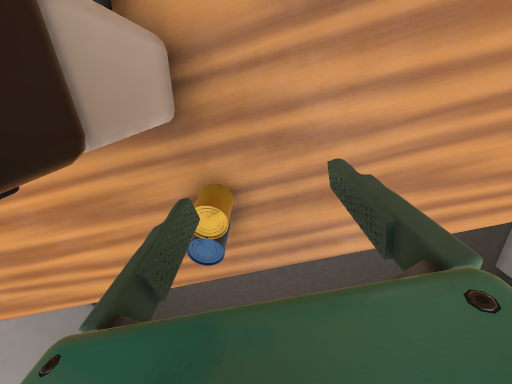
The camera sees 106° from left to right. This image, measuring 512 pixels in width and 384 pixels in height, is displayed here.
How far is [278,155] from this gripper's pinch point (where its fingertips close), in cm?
12.5

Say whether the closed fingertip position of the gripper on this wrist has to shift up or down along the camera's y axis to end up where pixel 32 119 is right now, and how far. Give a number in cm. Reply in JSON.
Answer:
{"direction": "up", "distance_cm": 2.8}

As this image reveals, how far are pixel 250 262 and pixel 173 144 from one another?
0.238m

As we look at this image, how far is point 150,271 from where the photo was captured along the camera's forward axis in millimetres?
92

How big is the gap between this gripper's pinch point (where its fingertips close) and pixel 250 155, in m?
0.122

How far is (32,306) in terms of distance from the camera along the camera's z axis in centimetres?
41.7

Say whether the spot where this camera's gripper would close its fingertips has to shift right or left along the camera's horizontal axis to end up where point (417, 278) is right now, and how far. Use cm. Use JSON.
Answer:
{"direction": "right", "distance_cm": 3.2}

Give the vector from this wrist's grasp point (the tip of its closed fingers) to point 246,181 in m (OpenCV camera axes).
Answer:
(-0.016, -0.016, 0.129)

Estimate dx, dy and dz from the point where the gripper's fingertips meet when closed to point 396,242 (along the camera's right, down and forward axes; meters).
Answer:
(0.053, 0.019, -0.070)

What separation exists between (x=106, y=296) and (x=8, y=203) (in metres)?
0.382

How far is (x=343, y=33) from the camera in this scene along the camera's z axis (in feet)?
0.645

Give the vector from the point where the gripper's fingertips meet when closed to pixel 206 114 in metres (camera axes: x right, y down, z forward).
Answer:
(-0.062, -0.094, 0.087)

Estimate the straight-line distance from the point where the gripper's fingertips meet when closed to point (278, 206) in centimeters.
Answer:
15.4

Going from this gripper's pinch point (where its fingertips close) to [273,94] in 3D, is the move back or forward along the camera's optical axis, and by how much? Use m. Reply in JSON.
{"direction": "forward", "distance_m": 0.077}

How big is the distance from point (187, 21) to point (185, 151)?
0.442ft

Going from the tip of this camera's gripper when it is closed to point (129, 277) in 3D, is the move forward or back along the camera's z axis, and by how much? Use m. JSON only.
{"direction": "back", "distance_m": 0.061}

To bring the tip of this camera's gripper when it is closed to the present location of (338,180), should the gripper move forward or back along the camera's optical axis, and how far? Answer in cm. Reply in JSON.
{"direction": "back", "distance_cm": 2.9}

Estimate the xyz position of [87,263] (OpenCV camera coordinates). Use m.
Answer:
(-0.310, 0.132, 0.354)

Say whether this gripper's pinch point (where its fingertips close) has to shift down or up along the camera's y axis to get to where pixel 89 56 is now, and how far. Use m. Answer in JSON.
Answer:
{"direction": "up", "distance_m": 0.074}

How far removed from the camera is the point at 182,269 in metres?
0.362
